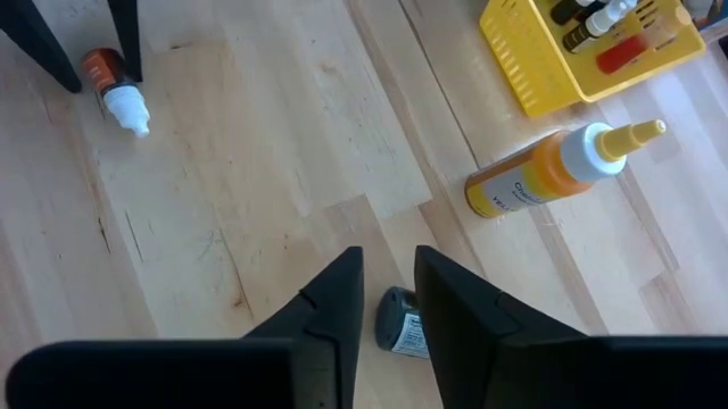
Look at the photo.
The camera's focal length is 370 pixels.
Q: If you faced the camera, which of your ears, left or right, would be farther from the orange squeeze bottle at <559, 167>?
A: Right
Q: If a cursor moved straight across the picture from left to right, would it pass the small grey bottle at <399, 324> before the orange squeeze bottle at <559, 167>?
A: Yes
